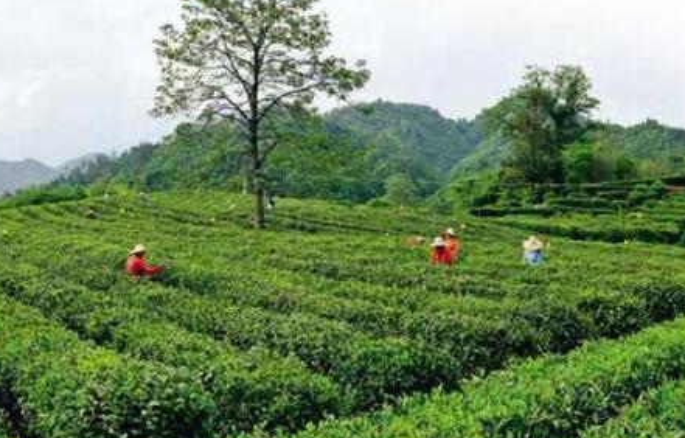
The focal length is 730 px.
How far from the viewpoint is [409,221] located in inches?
1787

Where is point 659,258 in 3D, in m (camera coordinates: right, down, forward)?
(12.04, 1.50, 27.23)

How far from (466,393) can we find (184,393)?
3.22 meters

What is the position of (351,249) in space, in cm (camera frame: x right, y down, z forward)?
(31, 99, 2392)

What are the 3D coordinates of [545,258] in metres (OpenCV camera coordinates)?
(6.26, 1.22, 22.19)

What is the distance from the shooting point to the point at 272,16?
3229cm

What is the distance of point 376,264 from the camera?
20.0 metres

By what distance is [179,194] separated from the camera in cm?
6140

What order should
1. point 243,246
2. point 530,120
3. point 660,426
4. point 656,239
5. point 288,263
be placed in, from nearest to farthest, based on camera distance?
point 660,426, point 288,263, point 243,246, point 656,239, point 530,120

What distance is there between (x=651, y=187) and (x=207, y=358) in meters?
57.6

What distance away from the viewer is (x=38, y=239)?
2843 cm

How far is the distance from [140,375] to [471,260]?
13375 mm

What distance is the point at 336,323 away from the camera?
1227cm

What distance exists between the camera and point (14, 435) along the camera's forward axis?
10.6 m

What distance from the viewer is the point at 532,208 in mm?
57347

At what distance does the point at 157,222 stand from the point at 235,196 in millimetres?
17297

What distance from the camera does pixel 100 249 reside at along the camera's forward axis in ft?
74.0

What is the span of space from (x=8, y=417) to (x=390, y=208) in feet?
151

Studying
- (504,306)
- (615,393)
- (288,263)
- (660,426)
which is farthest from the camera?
(288,263)

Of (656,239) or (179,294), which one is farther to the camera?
(656,239)

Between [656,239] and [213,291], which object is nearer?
[213,291]

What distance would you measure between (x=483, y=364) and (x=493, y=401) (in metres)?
4.09
